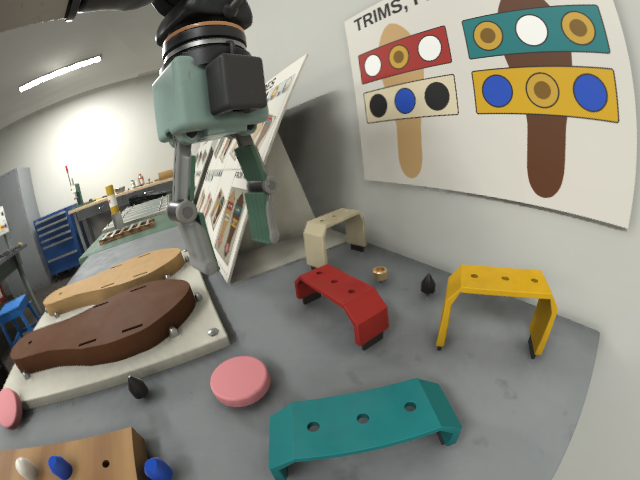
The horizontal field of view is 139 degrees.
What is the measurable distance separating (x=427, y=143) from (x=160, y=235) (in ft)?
2.01

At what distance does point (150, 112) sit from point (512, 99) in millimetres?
4438

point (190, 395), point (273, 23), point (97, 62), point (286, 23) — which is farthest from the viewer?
point (97, 62)

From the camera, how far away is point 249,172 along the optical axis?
203 mm

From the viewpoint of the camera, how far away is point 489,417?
0.10 metres

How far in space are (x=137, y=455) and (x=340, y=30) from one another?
464 mm

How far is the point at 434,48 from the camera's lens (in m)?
0.18

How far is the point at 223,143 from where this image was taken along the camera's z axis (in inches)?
21.03

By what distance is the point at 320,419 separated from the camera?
0.307ft

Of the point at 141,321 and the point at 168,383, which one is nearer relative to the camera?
the point at 168,383

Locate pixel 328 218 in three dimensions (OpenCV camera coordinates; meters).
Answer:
(0.010, -0.024, 0.297)

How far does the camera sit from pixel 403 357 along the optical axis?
166 mm

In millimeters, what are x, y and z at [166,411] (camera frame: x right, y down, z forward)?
(-105, 118, 132)

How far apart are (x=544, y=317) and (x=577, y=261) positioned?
73 mm

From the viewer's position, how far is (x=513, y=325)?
166mm

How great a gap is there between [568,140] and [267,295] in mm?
309

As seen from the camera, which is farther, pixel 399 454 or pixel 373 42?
pixel 373 42

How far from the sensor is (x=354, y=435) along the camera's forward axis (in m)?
0.08

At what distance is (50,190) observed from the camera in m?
2.45

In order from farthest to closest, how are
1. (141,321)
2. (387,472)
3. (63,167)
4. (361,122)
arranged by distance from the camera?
(63,167)
(361,122)
(141,321)
(387,472)

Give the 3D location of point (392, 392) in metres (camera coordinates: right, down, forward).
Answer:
(0.033, 0.069, 0.102)

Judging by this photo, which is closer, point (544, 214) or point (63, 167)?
point (544, 214)

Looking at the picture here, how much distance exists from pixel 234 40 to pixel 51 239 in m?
4.32
